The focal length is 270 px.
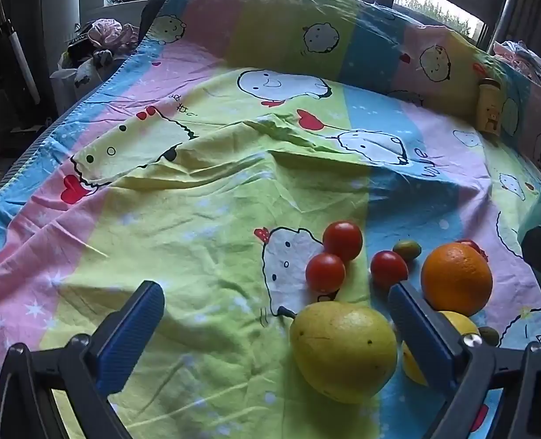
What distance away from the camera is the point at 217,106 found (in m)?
0.36

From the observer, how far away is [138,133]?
0.882ft

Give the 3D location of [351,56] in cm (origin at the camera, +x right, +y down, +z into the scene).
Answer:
(17.4, -35.5, 49.0)

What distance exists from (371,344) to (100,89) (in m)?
0.46

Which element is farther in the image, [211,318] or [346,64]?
[346,64]

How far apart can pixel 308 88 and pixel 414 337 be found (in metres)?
0.48

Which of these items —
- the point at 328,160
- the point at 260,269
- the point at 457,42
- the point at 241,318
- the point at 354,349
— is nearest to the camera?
the point at 354,349

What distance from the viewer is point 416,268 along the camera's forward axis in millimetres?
219

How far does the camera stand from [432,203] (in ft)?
0.88

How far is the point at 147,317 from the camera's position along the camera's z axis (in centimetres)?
9.5

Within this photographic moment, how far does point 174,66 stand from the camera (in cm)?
41.4

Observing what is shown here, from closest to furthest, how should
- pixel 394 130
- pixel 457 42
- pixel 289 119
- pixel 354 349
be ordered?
1. pixel 354 349
2. pixel 289 119
3. pixel 394 130
4. pixel 457 42

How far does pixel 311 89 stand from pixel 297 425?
494 mm

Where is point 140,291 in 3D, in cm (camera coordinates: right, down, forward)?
(-5.3, 3.0, 9.8)

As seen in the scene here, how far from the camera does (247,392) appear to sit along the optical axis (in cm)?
11.6

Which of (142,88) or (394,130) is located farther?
(394,130)

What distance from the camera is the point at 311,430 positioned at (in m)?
0.12

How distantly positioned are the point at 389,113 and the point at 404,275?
1.156 ft

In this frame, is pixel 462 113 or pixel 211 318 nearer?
pixel 211 318

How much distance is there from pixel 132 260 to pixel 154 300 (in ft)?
0.29

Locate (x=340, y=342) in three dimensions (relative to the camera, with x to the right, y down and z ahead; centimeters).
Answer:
(3.4, 6.0, 11.9)

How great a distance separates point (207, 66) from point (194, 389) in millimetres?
510

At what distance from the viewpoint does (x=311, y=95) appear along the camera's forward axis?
435 mm
